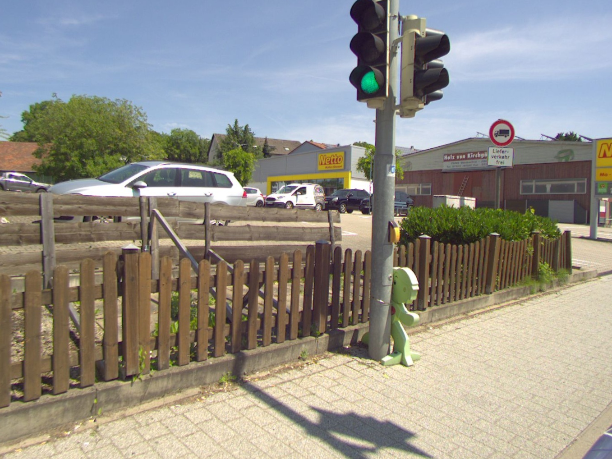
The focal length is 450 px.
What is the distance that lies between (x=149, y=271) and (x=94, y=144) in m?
65.1

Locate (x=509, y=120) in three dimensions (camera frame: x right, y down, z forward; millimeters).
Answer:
(4570, -2403, 10632)

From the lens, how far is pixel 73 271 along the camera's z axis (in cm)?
456

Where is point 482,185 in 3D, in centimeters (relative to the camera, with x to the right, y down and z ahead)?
(1715, -423, 4594)

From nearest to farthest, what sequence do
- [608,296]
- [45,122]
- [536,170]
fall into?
[608,296]
[536,170]
[45,122]

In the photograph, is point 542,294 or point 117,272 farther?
point 542,294

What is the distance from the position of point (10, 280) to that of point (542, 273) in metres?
7.79

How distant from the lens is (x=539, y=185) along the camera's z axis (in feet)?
146

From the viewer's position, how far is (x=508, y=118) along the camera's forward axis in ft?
35.0

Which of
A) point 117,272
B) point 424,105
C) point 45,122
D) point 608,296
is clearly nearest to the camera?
point 424,105

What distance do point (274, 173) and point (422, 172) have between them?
18.4m

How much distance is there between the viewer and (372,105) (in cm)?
391

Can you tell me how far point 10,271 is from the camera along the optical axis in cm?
397

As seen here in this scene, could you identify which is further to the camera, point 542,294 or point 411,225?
point 411,225

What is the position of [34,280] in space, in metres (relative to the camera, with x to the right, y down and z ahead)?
(-2.63, 0.48, 4.10)

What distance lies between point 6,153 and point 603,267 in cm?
8489

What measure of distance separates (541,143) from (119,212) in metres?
44.5

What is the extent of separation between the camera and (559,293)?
8.00 m

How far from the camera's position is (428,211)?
28.5 ft

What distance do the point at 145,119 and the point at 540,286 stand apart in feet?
232

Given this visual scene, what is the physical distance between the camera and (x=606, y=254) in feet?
50.1

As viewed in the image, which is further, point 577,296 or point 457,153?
point 457,153

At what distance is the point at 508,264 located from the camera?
7300 millimetres
